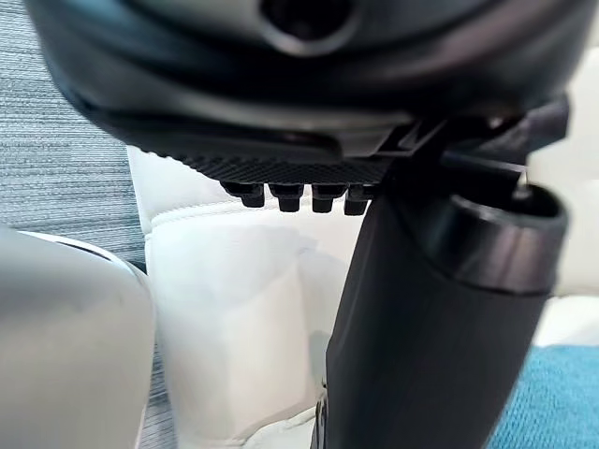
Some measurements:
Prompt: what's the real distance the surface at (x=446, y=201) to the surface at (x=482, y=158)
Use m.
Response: 0.011 metres.

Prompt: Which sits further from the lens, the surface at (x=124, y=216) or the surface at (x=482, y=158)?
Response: The surface at (x=124, y=216).

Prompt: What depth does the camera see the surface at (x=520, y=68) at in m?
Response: 0.044 metres.

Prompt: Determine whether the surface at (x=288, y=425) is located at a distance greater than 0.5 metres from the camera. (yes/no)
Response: No.

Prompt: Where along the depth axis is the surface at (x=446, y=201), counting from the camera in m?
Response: 0.050 metres.

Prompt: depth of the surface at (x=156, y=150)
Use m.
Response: 0.060 metres.

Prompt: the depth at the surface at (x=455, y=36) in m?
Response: 0.041 metres.

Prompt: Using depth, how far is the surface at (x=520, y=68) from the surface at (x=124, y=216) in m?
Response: 0.614 metres.

